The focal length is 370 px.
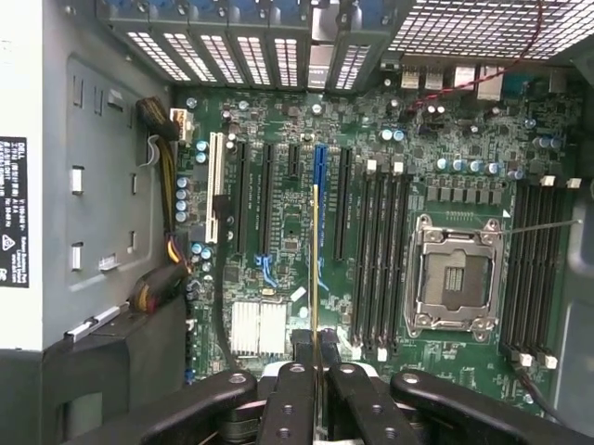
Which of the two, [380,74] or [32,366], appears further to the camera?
[380,74]

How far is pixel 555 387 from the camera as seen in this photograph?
11.88 inches

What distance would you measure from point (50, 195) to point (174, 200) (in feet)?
0.440

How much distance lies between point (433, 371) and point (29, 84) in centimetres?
33.0

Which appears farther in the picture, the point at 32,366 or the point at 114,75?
the point at 114,75

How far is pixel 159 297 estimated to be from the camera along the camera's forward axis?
9.50 inches

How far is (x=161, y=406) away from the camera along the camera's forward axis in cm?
8.5

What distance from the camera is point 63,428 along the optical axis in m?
0.174

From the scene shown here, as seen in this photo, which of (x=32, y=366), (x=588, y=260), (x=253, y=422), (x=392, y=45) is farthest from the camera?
(x=588, y=260)

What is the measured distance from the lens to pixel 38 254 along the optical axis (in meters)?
0.156

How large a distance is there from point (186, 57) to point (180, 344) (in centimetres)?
20.1

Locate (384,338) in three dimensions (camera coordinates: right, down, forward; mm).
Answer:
(73, 92, 301)

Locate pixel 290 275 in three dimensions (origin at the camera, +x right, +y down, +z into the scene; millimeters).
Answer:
(-4, 40, 302)

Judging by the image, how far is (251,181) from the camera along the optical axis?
296mm

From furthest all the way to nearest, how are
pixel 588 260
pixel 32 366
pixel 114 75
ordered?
pixel 588 260, pixel 114 75, pixel 32 366

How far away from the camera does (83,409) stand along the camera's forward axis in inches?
7.01

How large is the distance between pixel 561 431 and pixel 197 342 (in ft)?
0.902

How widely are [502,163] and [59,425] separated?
33.6cm

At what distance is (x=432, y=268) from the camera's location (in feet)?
0.973

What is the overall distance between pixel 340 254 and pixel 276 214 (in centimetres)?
6.1

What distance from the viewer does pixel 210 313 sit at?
30.6cm

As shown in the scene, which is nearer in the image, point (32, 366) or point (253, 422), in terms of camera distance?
point (253, 422)

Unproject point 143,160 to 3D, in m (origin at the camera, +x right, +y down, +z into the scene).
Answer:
(-0.104, -0.045, 0.248)
